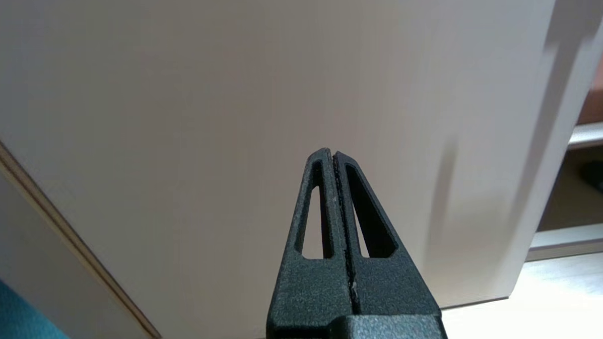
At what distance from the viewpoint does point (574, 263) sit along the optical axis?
91.9 centimetres

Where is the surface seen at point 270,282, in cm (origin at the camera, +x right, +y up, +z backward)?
(-7.0, -26.2, -76.0)

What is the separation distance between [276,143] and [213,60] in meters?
0.162

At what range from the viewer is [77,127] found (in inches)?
20.33

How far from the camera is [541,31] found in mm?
464

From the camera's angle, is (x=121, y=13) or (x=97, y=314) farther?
(x=97, y=314)

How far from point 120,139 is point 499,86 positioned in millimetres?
605

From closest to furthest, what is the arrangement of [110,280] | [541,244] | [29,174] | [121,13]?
[121,13] < [29,174] < [110,280] < [541,244]

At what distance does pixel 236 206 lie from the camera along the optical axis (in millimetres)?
623

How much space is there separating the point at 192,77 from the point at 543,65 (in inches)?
20.56

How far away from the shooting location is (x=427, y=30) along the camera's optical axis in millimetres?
456

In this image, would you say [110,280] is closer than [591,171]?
Yes

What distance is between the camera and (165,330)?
33.95 inches

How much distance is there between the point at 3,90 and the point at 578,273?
133.5 centimetres

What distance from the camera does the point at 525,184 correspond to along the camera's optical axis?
0.631m

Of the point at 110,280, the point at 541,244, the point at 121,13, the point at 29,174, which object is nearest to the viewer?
the point at 121,13

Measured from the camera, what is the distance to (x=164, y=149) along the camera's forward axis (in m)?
0.545

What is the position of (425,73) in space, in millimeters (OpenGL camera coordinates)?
(187, 142, -492)

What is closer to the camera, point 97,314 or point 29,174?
point 29,174

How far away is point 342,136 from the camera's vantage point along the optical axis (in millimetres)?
548

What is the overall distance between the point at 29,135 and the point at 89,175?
0.333 ft

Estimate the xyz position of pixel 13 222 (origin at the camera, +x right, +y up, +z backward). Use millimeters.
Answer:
(-577, -107, -662)

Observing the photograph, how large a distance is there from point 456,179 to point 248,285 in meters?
0.508
